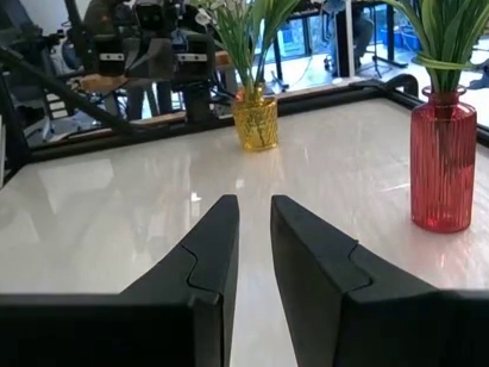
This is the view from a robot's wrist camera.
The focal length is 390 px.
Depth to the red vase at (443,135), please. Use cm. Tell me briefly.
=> The range from the camera to the red vase at (443,135) is 32 centimetres.
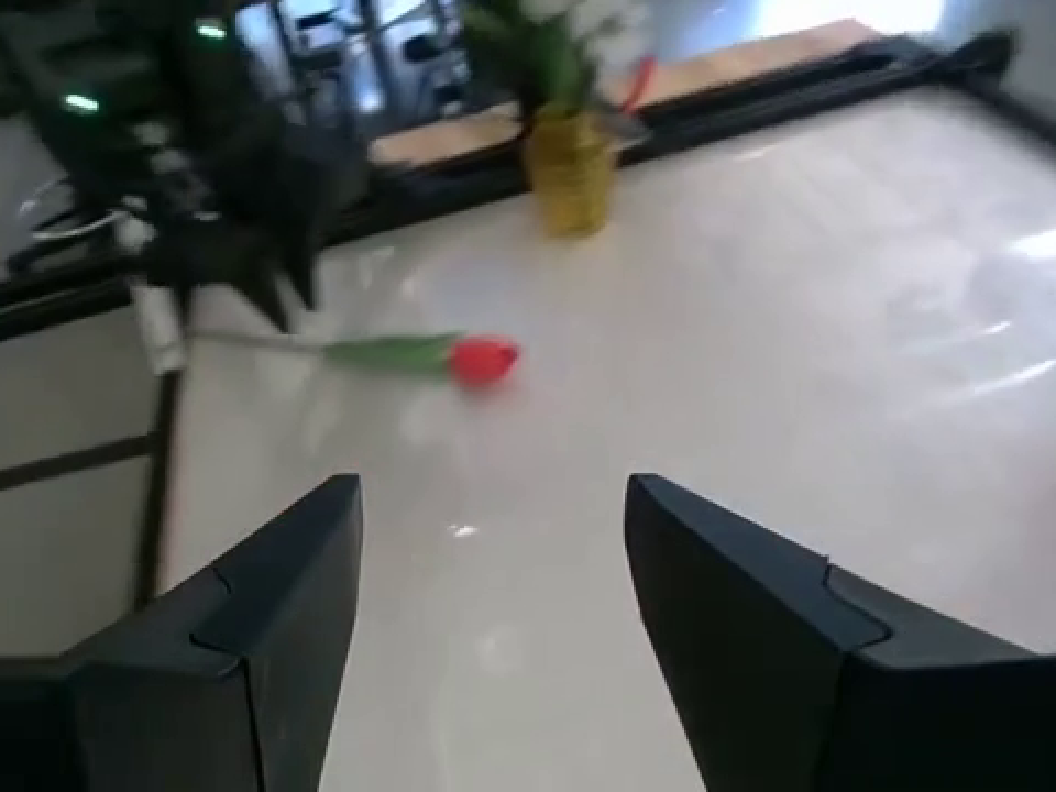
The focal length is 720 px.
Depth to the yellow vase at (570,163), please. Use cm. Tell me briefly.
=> The range from the camera to the yellow vase at (570,163) is 57 centimetres.
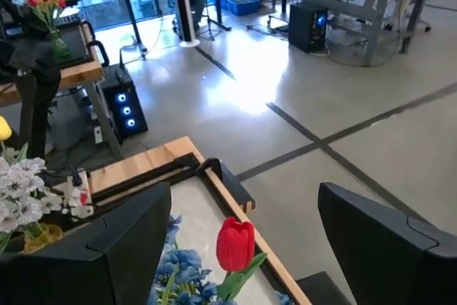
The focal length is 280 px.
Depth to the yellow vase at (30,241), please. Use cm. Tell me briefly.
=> The range from the camera to the yellow vase at (30,241) is 55 centimetres.
